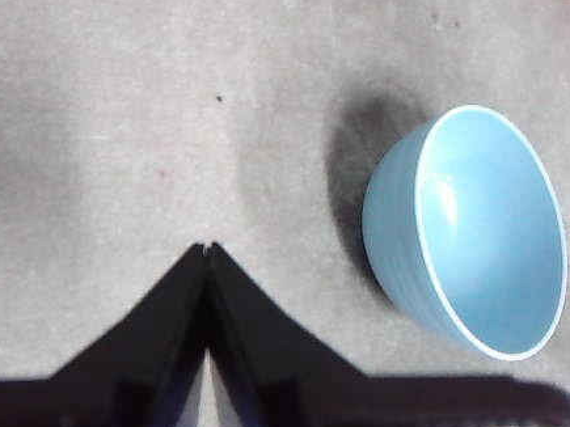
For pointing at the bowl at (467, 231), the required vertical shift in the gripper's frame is down.
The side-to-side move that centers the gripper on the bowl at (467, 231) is 5.9 inches right.
